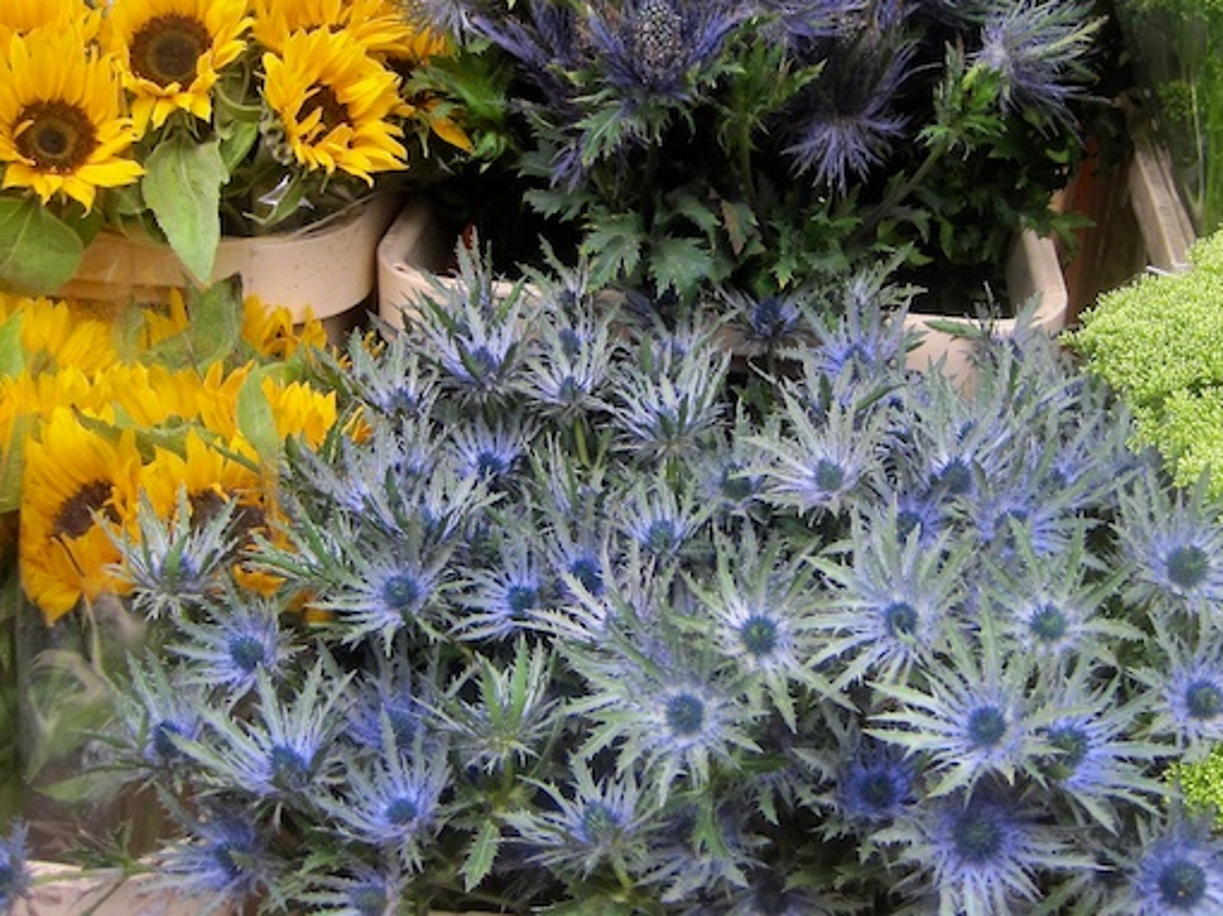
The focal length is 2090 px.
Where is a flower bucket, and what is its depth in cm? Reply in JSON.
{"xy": [934, 334], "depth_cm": 119.4}
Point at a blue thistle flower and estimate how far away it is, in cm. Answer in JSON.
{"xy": [660, 718], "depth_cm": 84.2}
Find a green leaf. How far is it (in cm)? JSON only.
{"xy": [188, 200], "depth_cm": 116.1}
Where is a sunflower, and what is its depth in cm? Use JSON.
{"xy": [75, 511], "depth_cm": 103.4}
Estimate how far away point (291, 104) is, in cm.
117.5
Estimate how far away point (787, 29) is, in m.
1.13
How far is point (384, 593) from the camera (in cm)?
92.8
